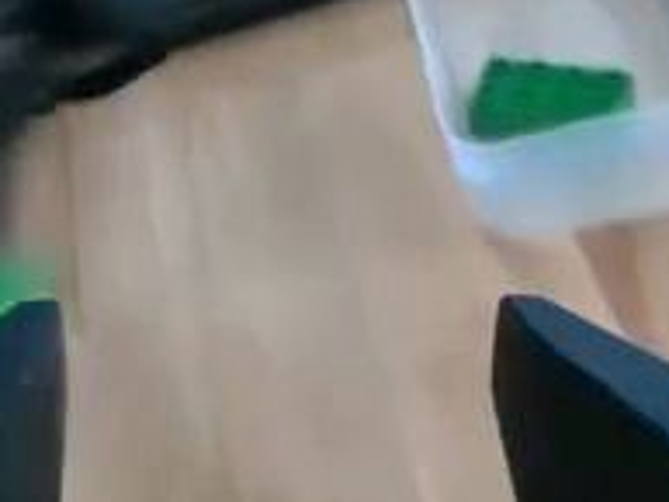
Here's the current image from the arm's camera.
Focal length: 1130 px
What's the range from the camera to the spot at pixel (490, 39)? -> around 559 mm
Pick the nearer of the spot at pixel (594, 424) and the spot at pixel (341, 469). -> the spot at pixel (594, 424)
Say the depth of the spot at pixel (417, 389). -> around 443 mm
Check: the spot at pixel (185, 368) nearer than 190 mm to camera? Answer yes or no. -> no
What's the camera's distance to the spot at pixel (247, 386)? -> around 458 mm
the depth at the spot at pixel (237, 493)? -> around 429 mm
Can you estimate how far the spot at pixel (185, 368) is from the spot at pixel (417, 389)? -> around 96 mm
